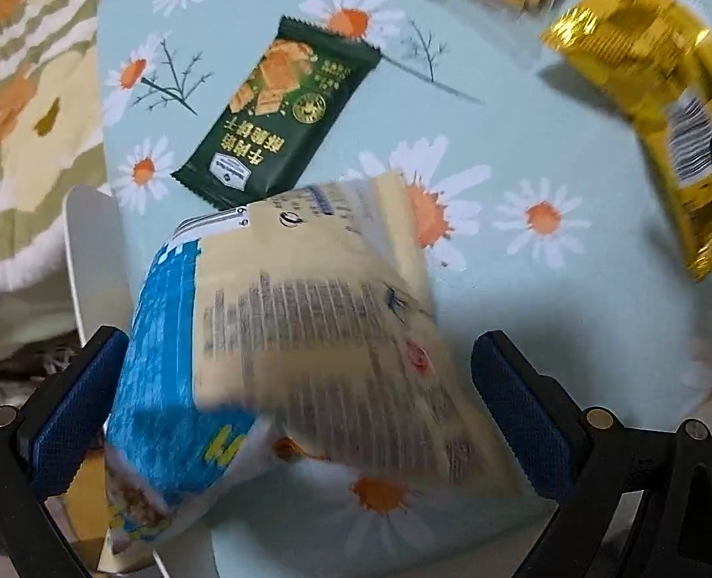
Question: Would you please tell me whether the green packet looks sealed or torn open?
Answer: The green packet looks sealed.

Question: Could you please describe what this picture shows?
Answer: Two dark gripper fingers are on either side of a blue-and-cream packet above a light blue, daisy-patterned surface, with a green packet and a shiny gold packet nearby.

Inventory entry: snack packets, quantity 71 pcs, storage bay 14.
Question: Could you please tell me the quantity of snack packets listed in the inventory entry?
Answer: The listed quantity is 71 pcs.

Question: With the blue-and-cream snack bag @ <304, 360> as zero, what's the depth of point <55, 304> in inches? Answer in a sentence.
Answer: The depth offset of point <55, 304> relative to the blue-and-cream snack bag @ <304, 360> is 18.4 inches.

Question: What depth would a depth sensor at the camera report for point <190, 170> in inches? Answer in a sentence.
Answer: The scene depth at point <190, 170> is 6.4 inches.

